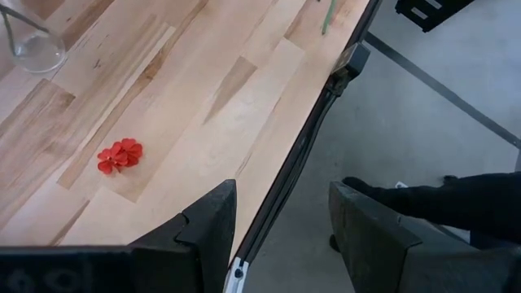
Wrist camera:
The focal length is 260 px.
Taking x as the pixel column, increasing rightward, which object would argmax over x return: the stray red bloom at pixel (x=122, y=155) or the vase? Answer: the stray red bloom
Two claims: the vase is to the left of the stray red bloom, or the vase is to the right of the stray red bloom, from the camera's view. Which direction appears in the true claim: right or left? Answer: left
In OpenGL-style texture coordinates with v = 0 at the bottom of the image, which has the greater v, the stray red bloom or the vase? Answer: the vase
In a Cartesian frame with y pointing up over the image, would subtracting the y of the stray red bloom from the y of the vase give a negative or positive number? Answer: positive
